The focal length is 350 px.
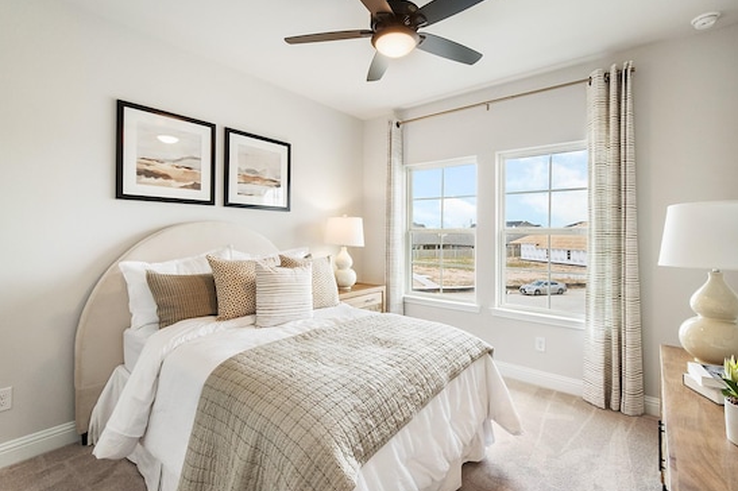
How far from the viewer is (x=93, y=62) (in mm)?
2251

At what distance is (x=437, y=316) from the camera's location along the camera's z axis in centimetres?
371

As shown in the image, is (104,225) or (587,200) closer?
(104,225)

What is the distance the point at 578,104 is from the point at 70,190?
368 centimetres

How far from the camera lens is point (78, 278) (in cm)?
223

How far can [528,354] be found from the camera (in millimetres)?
3118

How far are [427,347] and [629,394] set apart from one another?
1773 mm

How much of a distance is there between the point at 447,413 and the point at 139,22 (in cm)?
304

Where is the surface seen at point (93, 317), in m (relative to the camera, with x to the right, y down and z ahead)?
(-1.68, 0.44, 2.20)

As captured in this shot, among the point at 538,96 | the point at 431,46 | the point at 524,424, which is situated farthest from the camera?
the point at 538,96

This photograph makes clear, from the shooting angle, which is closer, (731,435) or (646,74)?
(731,435)

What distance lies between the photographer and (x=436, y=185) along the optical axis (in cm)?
382

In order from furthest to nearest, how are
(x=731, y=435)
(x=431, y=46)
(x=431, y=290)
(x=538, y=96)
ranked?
1. (x=431, y=290)
2. (x=538, y=96)
3. (x=431, y=46)
4. (x=731, y=435)

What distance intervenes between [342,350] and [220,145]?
6.92ft

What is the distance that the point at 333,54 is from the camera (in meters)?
2.66

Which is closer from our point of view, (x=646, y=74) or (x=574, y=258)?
(x=646, y=74)

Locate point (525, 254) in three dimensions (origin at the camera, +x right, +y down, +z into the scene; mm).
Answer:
(1462, 79, 3221)

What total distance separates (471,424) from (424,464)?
0.46m

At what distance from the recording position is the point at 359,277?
4.31 metres

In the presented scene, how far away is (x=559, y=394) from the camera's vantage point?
285cm

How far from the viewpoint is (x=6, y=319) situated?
6.56 ft

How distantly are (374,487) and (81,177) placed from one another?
2429mm

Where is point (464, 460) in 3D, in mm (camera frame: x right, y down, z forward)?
(534, 1189, 1958)
